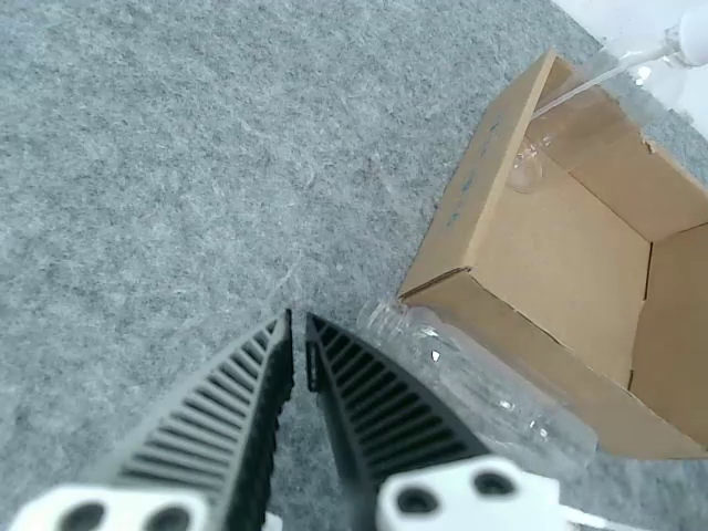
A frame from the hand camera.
Operator: What distance is the desk at (145,155) from the camera at? Answer in centimetres. Round it.
Robot: 21 centimetres
Operator: Give me the range from the camera to point (258,108). Answer in centimetres. Round it.
Robot: 24 centimetres
Operator: Next, the distance between the desk at (145,155) and point (553,468). Answer in centimetres. Round it.
Robot: 22 centimetres
Operator: Of point (18,417) and point (133,128), which has the smaller depth?
Robot: point (18,417)
Operator: Any idea how far point (1,415) is from point (258,108)? Answer in centimetres. Round it.
Robot: 16 centimetres
